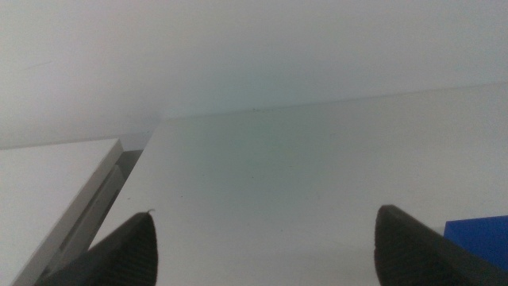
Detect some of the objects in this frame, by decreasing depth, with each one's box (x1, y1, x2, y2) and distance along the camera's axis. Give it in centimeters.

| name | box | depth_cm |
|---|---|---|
| white cabinet | [0, 139, 122, 285] | 49.8 |
| blue box | [444, 215, 508, 271] | 26.5 |

